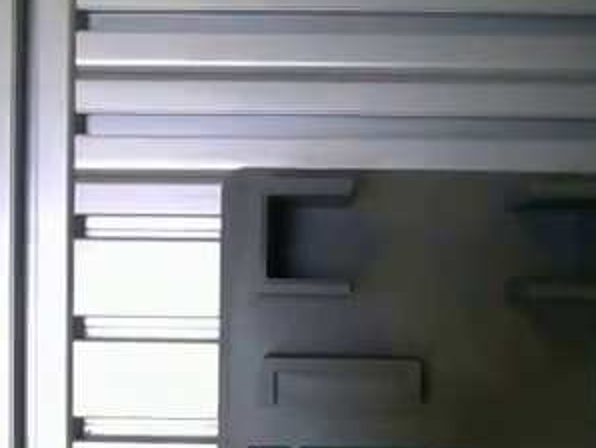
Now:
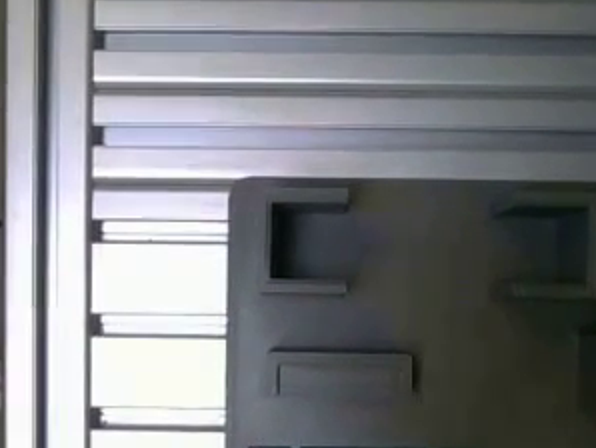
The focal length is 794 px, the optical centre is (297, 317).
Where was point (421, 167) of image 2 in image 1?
[429, 157]
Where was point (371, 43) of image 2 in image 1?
[375, 23]
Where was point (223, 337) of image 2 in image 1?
[215, 341]
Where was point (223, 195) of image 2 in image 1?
[215, 187]
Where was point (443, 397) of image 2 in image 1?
[453, 406]
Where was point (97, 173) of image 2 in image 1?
[79, 163]
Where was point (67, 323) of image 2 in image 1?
[47, 326]
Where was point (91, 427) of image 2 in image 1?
[73, 438]
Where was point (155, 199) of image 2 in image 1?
[142, 192]
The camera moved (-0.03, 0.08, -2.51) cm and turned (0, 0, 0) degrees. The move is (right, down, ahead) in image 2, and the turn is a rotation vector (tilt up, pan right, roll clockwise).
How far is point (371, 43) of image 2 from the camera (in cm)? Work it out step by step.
Same point in image 1: (375, 23)
Lens distortion: small
With the camera's turn undone = (375, 23) rotated by (0, 0, 0) degrees = (375, 23)
Shift in y = 23 − 43 = -20 px
Pixels from centre = 23 − 317 = -294 px
Depth = (focal length × move down − pixels from centre × move ahead) ÷ shift = (794 × 0.08 − (-294) × (-2.51)) ÷ (-20) = (63.52 − 737.94) ÷ (-20) = -674.42 ÷ (-20) = 33.7 cm
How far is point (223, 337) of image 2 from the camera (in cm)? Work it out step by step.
Same point in image 1: (215, 341)
Lens distortion: small
With the camera's turn undone = (215, 341) rotated by (0, 0, 0) degrees = (215, 341)
Shift in x = 215 − 223 = -8 px, too small to triangulate
Depth by eye ≈ 33.3 cm
